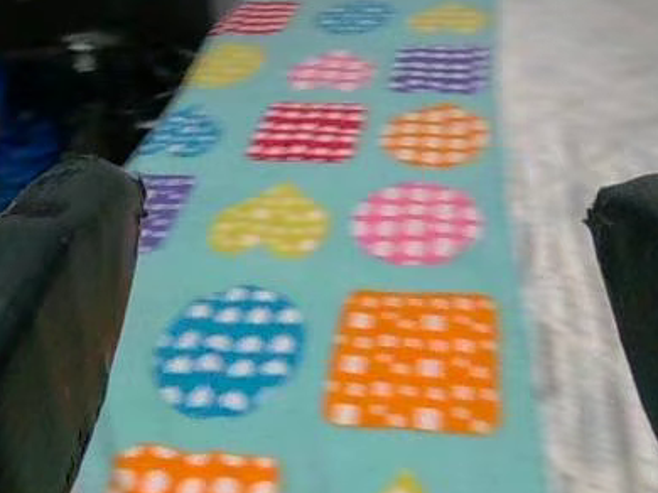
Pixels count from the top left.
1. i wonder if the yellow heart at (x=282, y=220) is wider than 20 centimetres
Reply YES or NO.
NO
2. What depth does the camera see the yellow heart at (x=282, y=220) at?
approx. 71.5 centimetres
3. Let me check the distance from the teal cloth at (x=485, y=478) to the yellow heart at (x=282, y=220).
approx. 33.2 centimetres
